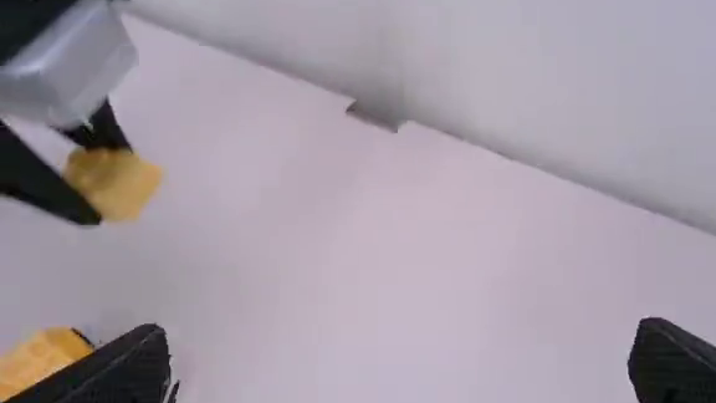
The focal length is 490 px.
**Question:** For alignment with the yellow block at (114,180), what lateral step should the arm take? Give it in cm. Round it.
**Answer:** left: 14

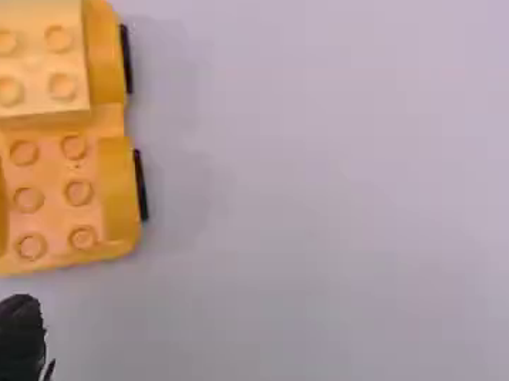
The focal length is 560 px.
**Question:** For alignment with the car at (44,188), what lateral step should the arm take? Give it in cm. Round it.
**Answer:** left: 9

